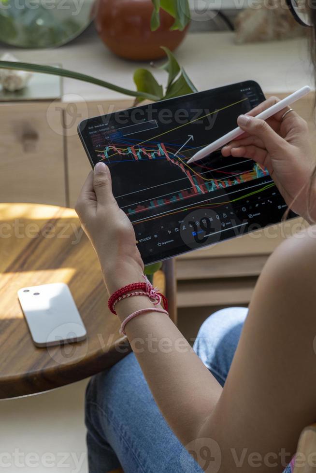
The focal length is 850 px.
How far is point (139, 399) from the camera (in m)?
1.111
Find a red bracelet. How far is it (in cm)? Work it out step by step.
Pixel: (134, 292)
Opposite edges: (110, 296), (163, 294)
Apparent span = sqrt((163 - 110)^2 + (296 - 294)^2) = 53 px
True span ≈ 6.0 cm
Distance = focal length * true span / apparent span = 850 * 6.0 / 53 = 96.2 cm
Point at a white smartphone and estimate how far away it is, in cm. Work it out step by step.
Pixel: (51, 314)
Opposite edges: (28, 287), (74, 341)
Apparent span = sqrt((74 - 28)^2 + (341 - 287)^2) = 71 px
True span ≈ 9.4 cm
Distance = focal length * true span / apparent span = 850 * 9.4 / 71 = 112.5 cm
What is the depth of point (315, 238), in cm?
79.0
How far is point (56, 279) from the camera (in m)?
1.196
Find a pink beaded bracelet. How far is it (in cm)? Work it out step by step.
Pixel: (138, 313)
Opposite edges: (121, 325), (163, 309)
Apparent span = sqrt((163 - 121)^2 + (325 - 309)^2) = 45 px
True span ≈ 5.1 cm
Distance = focal length * true span / apparent span = 850 * 5.1 / 45 = 96.3 cm
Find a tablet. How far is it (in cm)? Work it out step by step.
Pixel: (179, 185)
Opposite edges: (89, 118), (276, 222)
Apparent span = sqrt((276 - 89)^2 + (222 - 118)^2) = 214 px
True span ≈ 27.9 cm
Distance = focal length * true span / apparent span = 850 * 27.9 / 214 = 110.8 cm
